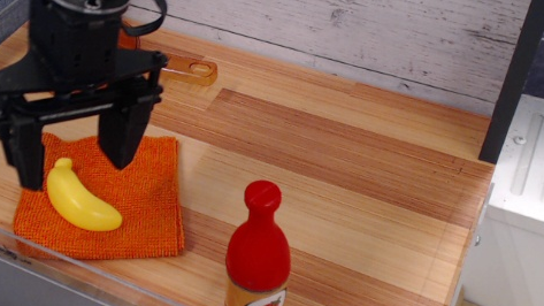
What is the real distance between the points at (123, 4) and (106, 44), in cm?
2.6
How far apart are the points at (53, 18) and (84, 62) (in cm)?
2.5
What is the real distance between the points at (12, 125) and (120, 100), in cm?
6.3
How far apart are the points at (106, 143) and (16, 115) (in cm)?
7.9
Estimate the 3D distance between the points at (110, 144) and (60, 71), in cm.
7.3
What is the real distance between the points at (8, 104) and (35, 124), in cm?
1.6
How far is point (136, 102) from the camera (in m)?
0.374
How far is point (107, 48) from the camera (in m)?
0.343
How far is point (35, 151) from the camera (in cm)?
35.4
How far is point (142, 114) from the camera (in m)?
0.382
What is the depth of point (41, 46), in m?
0.355
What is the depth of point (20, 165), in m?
0.356
